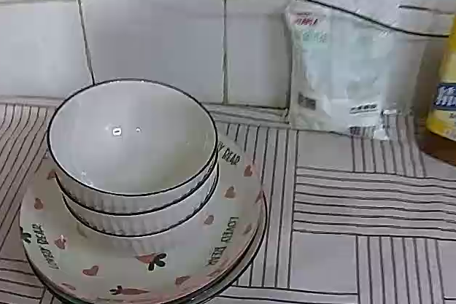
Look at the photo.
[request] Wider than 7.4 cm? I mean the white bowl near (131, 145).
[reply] yes
